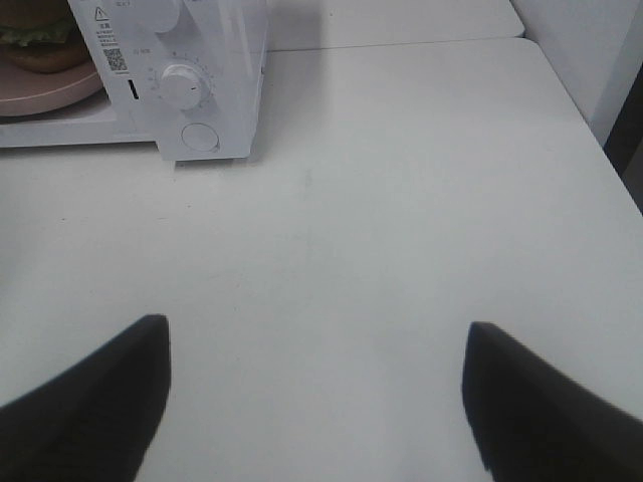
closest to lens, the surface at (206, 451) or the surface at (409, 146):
the surface at (206, 451)
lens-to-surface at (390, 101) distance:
23.0 inches
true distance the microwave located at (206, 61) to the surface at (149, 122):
3.5 inches
